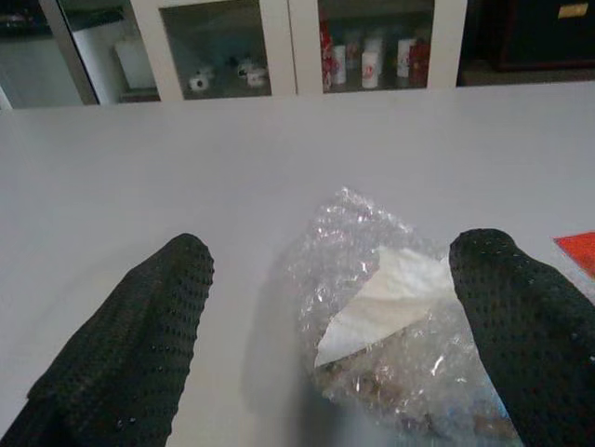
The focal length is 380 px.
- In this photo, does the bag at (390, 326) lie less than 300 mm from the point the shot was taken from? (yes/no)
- Yes
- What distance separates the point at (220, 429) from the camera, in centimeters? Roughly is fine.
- ~15 cm
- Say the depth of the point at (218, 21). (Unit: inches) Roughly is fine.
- ~36 in
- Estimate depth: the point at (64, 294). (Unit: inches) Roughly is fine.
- ~9 in
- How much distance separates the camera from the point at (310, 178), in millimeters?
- ~307 mm
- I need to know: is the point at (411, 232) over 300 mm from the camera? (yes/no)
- No
